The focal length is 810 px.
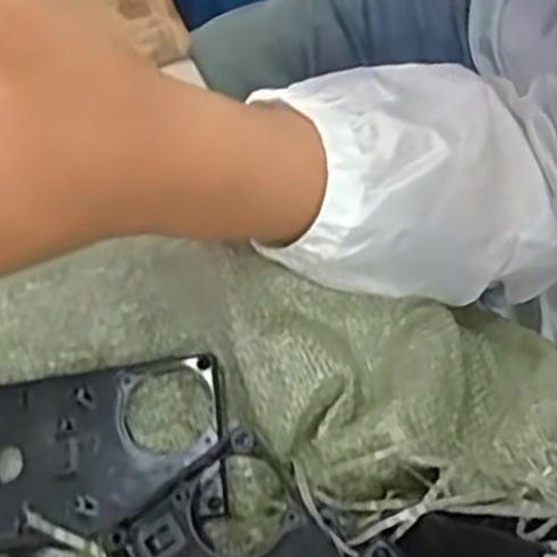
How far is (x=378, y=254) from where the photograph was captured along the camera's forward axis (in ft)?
1.005

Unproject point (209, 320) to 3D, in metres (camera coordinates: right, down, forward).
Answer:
(-0.027, 0.017, 0.330)

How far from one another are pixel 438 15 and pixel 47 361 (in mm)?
335

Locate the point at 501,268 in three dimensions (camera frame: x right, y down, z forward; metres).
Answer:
(0.099, -0.004, 0.353)

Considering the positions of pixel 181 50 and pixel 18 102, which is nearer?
pixel 18 102

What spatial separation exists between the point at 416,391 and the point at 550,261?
10.3 centimetres

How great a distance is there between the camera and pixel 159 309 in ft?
1.103

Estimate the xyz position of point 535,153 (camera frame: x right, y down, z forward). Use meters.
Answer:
(0.121, -0.058, 0.367)

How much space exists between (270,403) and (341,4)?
0.333m

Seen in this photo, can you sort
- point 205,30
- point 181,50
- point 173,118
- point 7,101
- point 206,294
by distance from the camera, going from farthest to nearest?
point 205,30 > point 181,50 > point 206,294 > point 173,118 > point 7,101

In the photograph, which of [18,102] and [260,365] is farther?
[260,365]

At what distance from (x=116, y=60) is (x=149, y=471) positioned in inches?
5.69

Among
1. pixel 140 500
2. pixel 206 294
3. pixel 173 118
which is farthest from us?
pixel 206 294

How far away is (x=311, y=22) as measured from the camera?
537mm

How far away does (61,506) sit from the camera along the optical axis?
0.300 meters

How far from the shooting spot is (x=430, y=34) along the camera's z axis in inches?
20.05

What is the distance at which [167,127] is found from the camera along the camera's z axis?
0.262 m

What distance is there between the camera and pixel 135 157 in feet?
0.841

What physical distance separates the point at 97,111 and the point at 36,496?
5.55 inches

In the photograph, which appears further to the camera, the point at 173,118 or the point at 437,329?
the point at 437,329

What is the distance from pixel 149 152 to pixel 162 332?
9.7 centimetres

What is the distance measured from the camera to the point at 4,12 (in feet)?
0.756

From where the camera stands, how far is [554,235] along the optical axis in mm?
343
